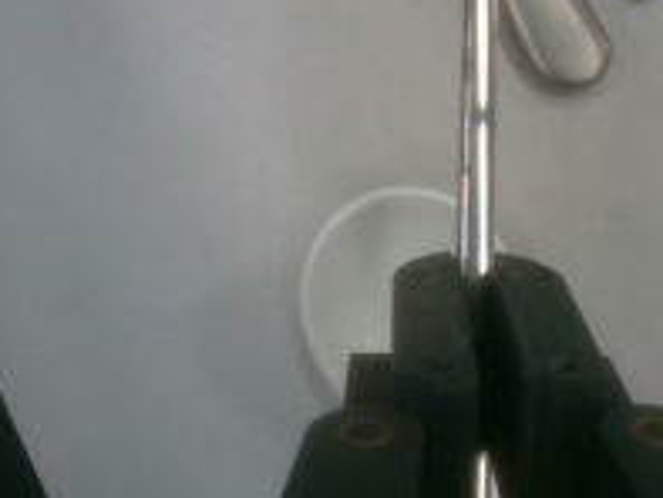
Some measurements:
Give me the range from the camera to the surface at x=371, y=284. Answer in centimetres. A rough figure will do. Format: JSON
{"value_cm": 15}
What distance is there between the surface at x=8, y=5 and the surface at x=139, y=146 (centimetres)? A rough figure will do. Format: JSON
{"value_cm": 4}
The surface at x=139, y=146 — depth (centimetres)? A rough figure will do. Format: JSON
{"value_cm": 16}
